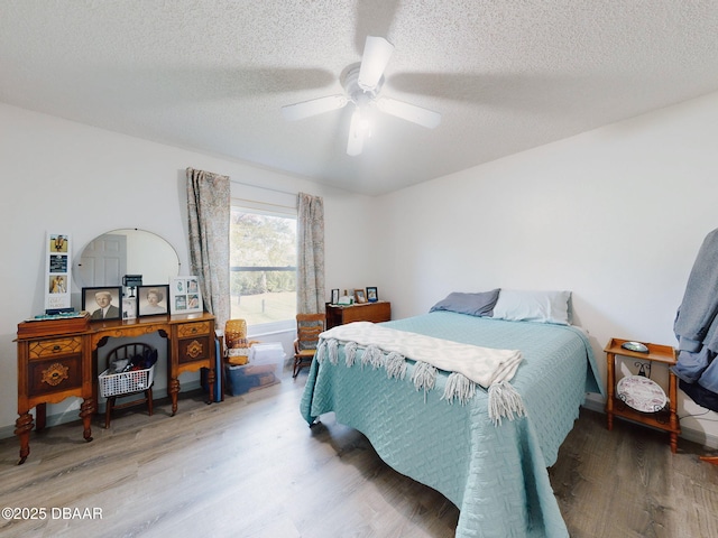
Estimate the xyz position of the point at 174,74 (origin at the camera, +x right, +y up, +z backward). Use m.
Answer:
(-1.16, 1.22, -1.68)

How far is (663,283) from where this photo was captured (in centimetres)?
205

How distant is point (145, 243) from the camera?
8.31 feet

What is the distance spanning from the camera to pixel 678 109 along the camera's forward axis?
1.99 m

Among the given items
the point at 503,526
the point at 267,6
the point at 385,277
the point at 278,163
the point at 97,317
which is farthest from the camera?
the point at 385,277

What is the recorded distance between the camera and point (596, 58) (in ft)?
5.07

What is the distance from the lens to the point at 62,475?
5.30ft

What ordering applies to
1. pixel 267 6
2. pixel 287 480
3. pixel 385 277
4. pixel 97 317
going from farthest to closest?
pixel 385 277
pixel 97 317
pixel 287 480
pixel 267 6

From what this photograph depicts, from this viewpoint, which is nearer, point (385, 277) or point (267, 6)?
point (267, 6)

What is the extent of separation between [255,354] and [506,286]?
279cm

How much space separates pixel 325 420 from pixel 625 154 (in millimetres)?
3336

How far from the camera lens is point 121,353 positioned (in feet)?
7.88

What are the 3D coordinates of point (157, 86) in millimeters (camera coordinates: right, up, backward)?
(-1353, 1225, -1794)

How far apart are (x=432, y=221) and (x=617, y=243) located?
1881 millimetres

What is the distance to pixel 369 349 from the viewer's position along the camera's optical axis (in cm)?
171

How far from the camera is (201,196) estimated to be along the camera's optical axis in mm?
2736

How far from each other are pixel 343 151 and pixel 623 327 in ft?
9.72

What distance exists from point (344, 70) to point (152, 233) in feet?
7.52

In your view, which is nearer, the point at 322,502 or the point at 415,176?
the point at 322,502

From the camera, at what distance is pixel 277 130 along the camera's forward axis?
235cm

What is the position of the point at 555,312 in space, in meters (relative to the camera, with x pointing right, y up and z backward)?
(1.76, -0.39, -2.39)

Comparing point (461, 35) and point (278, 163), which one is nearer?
point (461, 35)

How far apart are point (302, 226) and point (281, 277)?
0.73m
